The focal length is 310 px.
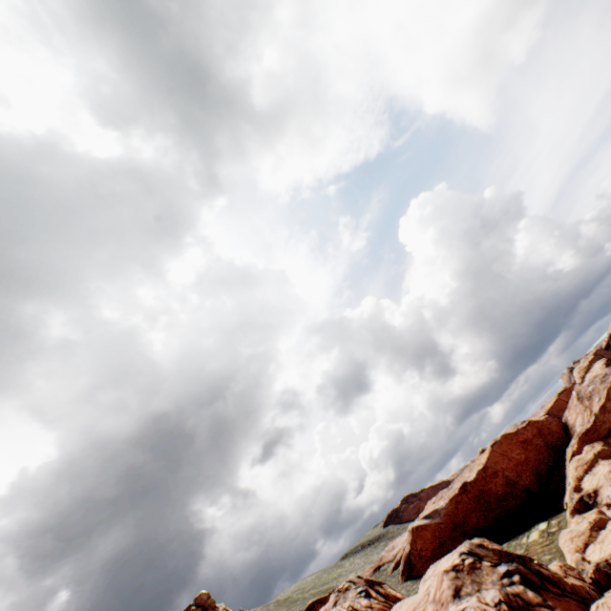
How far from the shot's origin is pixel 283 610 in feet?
209

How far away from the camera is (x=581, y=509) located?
104 ft

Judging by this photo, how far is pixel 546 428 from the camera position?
59.8 metres

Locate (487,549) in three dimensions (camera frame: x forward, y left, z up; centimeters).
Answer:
(2397, -1427, -1914)

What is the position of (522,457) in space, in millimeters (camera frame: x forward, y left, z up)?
(52625, -37413, -26230)

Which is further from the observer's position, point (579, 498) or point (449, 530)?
point (449, 530)

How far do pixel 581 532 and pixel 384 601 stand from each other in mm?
23299

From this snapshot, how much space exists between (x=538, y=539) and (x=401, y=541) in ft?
115

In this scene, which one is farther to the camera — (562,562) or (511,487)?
(511,487)

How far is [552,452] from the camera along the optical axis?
56188 millimetres

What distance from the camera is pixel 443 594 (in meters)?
21.0

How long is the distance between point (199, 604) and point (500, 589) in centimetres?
8938

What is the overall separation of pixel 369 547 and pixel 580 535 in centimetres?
6581

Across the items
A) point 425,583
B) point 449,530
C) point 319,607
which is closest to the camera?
point 425,583

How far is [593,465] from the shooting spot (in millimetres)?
35906

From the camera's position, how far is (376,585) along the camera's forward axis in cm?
3847

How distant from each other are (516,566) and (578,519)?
15.5 metres

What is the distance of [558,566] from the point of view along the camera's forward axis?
890 inches

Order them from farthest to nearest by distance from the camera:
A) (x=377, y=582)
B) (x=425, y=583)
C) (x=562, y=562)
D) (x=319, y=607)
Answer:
(x=319, y=607) → (x=377, y=582) → (x=425, y=583) → (x=562, y=562)

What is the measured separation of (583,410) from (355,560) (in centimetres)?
6063

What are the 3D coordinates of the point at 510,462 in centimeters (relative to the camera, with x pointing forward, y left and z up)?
(5175, -3469, -2660)

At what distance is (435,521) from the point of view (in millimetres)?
48781

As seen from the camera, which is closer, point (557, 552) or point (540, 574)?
point (540, 574)
